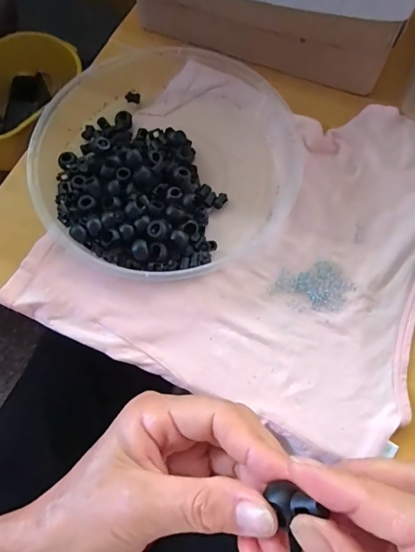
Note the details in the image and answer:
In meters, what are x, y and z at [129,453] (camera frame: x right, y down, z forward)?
(-0.037, 0.084, 0.185)

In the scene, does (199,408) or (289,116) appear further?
(289,116)

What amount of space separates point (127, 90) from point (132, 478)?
0.362 m

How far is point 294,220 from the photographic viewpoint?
1.171 ft

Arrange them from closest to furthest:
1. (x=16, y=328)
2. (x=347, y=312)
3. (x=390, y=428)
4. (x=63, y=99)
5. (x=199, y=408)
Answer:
(x=199, y=408) < (x=390, y=428) < (x=347, y=312) < (x=63, y=99) < (x=16, y=328)

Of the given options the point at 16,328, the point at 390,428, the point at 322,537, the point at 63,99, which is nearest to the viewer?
the point at 322,537

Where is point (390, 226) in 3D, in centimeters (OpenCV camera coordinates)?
(16.5, -4.5, 35.2)

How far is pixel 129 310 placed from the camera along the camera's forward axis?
0.327 metres

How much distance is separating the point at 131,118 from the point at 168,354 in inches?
9.33

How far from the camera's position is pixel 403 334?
322mm

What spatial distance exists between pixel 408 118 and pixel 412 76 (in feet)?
0.146

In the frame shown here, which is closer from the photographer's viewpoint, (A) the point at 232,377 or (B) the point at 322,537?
(B) the point at 322,537

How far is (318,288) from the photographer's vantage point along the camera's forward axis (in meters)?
0.332

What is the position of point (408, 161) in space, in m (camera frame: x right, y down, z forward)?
(0.192, -0.110, 0.373)

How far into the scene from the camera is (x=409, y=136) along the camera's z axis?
383 mm

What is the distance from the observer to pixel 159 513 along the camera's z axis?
0.539ft

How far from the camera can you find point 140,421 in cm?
18.8

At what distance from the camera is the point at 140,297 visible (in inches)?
13.00

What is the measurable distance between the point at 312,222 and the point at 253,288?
8.6cm

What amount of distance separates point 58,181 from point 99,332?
0.148m

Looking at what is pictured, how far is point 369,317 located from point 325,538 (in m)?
0.215

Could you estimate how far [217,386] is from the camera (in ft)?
1.018

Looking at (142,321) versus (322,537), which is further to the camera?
(142,321)
